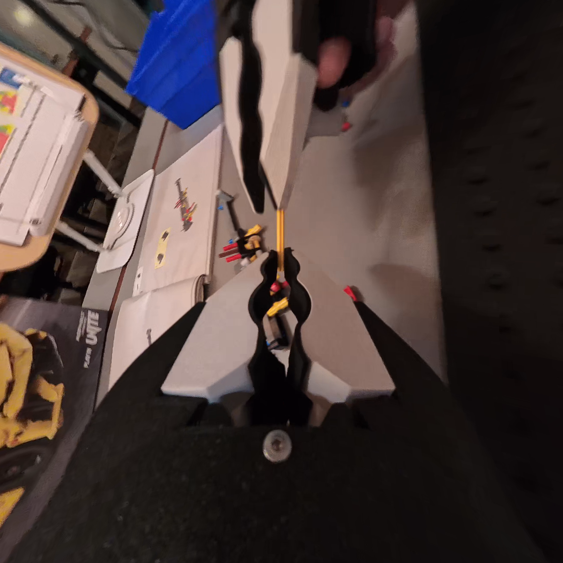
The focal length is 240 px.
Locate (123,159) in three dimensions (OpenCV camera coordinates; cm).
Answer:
(-201.1, -155.8, 301.4)

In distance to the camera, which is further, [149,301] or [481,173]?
[149,301]

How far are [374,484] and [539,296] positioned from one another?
130 millimetres

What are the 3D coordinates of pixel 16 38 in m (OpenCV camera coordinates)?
(-3.256, -2.986, 2.899)

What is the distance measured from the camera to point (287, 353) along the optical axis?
20.4 centimetres

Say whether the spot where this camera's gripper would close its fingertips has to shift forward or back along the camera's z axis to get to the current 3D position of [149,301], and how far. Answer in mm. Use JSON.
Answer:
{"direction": "forward", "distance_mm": 183}

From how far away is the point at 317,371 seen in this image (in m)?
0.069

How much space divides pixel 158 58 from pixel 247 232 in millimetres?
320

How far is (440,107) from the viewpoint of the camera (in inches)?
6.70

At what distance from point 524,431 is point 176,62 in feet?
1.753

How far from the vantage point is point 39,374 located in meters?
0.329

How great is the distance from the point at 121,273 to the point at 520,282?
1.803 ft

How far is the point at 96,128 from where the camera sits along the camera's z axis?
3.449m

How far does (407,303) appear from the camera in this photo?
162mm

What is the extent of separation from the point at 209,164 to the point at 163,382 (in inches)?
14.93

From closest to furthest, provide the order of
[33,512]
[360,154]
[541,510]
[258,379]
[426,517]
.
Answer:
1. [426,517]
2. [258,379]
3. [541,510]
4. [360,154]
5. [33,512]

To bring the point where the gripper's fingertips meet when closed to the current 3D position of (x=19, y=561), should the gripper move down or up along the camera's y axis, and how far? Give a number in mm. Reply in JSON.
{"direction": "down", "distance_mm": 60}

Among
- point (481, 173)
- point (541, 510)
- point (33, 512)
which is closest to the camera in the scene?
point (541, 510)

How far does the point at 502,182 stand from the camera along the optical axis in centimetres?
13.4

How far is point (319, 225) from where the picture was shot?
22.2 centimetres

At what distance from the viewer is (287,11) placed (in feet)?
0.323

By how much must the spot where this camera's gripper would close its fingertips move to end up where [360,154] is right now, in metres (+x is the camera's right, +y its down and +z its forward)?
(0.073, -0.102, 0.065)

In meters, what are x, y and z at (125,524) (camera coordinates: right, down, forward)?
(-0.026, 0.041, 0.040)

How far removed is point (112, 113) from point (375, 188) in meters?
5.100

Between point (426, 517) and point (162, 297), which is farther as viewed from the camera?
point (162, 297)

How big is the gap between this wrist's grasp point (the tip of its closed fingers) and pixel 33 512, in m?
0.433
